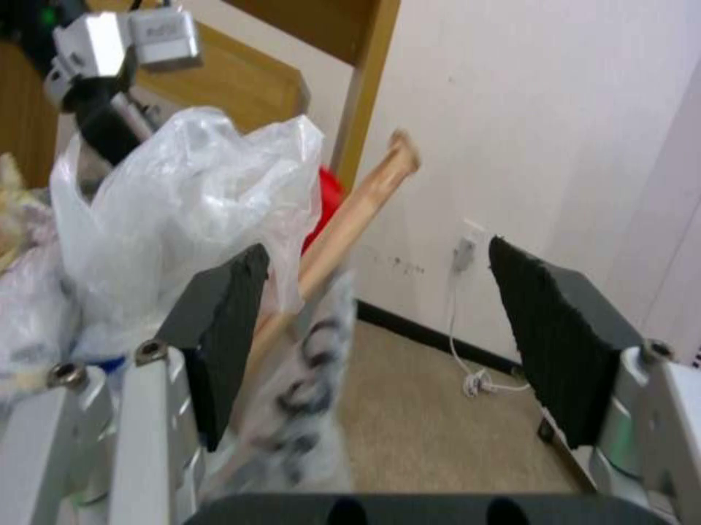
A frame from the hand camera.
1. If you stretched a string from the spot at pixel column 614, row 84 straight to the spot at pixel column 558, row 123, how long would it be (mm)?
205 mm.
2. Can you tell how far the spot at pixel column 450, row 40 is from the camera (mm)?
1115 mm.
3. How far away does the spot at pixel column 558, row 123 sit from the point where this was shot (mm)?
1193 mm.
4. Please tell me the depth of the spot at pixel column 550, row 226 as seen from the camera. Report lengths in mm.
1269 mm.
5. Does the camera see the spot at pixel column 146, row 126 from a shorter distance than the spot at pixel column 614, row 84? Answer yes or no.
Yes.
